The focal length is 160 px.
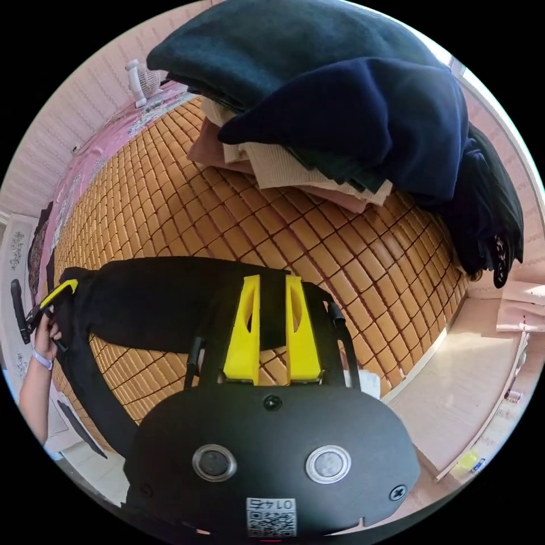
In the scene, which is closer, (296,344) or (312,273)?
(296,344)

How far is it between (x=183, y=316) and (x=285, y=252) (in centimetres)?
15.3

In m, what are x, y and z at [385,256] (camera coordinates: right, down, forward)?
(0.155, -0.030, 0.185)

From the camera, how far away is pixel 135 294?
0.186 metres

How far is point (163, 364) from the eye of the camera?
17.8 cm

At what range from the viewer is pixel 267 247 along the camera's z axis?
191mm

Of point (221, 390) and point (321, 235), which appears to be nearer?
point (221, 390)

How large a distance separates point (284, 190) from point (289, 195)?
1.0cm

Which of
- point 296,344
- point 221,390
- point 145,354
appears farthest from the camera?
point 145,354

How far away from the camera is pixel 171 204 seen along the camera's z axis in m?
0.203

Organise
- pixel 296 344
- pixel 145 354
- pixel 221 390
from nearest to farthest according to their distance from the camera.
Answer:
pixel 221 390 < pixel 296 344 < pixel 145 354

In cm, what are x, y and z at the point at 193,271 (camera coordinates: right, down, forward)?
(-10.0, -0.9, 18.7)

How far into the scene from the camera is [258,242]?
0.192 metres

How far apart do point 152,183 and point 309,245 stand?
29.7cm

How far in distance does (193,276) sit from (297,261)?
0.130 metres

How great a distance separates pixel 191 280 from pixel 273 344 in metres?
0.128

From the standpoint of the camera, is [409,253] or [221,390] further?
[409,253]

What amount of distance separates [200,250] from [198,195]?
0.087m

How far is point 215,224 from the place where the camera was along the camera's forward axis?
0.196 meters

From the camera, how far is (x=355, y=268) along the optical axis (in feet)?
0.605

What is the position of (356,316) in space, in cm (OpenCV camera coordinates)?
(10.4, 4.8, 17.7)

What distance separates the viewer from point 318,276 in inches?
7.28

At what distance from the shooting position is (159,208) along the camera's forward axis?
20.3 centimetres
